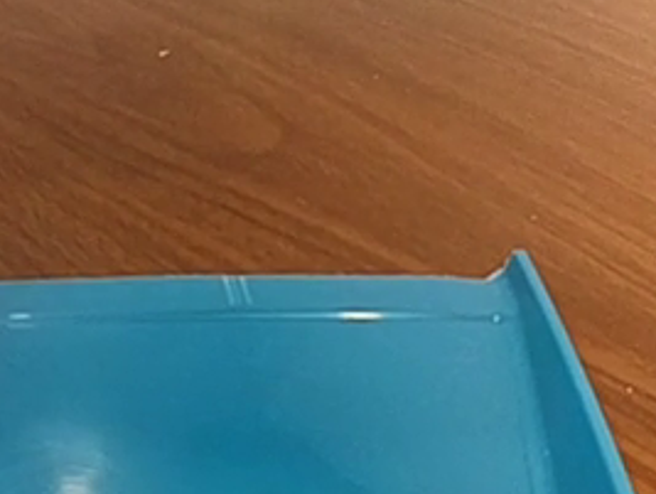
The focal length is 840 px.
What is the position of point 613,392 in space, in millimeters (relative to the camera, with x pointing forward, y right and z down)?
(162, 58, 28)

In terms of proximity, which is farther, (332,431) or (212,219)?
(212,219)

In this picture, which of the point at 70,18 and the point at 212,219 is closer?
the point at 212,219

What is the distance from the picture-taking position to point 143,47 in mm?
284

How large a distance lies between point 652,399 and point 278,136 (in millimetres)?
126

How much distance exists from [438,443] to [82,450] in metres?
0.062

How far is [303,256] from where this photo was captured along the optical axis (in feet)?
0.628

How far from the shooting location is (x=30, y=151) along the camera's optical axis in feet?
0.745

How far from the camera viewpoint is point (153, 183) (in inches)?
8.45

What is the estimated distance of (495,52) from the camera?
29.4 cm

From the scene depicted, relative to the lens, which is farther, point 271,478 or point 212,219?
point 212,219

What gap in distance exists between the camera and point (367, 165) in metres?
0.225

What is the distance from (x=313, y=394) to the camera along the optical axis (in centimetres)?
14.9

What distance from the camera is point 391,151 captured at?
0.763 ft

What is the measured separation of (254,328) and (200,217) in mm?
50

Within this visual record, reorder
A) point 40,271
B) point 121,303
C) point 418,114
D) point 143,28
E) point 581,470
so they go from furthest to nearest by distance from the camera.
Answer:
point 143,28 → point 418,114 → point 40,271 → point 121,303 → point 581,470

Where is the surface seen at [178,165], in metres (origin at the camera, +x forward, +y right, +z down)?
(0.222, -0.040, -0.022)

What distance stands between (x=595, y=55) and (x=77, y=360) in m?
0.230

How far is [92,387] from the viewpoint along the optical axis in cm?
14.7

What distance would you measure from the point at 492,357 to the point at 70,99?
162 mm

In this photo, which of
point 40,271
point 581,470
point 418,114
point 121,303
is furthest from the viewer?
point 418,114

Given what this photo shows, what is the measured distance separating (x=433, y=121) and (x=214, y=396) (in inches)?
5.11

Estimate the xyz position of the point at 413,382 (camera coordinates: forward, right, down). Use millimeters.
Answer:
(153, 16, 25)
